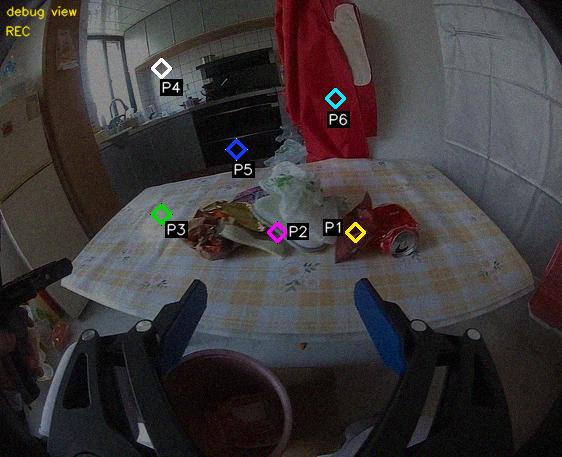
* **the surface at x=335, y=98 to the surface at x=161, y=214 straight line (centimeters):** 63.5
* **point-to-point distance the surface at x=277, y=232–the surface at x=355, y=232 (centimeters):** 12.7
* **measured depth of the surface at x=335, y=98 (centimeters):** 56.3
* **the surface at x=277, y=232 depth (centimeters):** 36.0
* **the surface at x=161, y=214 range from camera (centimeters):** 58.7
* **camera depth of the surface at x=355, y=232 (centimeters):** 30.9
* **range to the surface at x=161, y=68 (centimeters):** 195.7
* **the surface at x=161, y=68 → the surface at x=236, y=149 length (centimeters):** 171.5
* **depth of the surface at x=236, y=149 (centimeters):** 210.2
